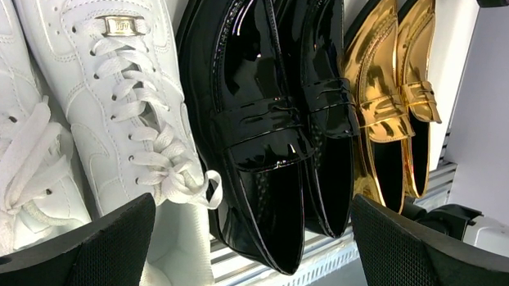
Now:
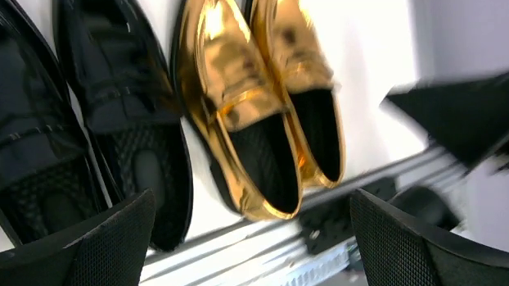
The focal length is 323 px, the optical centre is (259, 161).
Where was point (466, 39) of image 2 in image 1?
[488, 91]
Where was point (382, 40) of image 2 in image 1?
[443, 78]
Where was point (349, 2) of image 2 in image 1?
[436, 42]
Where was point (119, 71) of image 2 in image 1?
[336, 83]
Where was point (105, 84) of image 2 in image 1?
[329, 93]
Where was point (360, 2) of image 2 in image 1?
[441, 44]
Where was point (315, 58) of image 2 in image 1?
[432, 96]
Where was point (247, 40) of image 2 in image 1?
[393, 68]
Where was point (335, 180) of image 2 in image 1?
[421, 195]
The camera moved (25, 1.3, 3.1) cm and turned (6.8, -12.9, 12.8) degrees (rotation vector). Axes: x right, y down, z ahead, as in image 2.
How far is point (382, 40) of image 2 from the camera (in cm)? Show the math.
Same point in image 1: (443, 78)
Lens distortion: small
With the camera's turn undone = (443, 78) rotated by (-6.8, 12.9, -12.8) degrees = (522, 55)
Shift in x = 522 − 382 = 140 px
Pixels from centre = 522 − 259 = 263 px
Depth = (focal length × move right − pixels from centre × move ahead) ÷ shift = (323 × 25 − 263 × 3.1) ÷ 140 = (8075 − 815.3) ÷ 140 = 7259.7 ÷ 140 = 51.9 cm
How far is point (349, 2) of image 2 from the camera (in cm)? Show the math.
Same point in image 1: (436, 42)
Lens distortion: small
With the camera's turn undone = (436, 42) rotated by (-6.8, 12.9, -12.8) degrees = (501, 21)
Shift in x = 501 − 349 = 152 px
Pixels from centre = 501 − 259 = 242 px
Depth = (focal length × move right − pixels from centre × move ahead) ÷ shift = (323 × 25 − 242 × 3.1) ÷ 152 = (8075 − 750.2) ÷ 152 = 7324.8 ÷ 152 = 48.2 cm
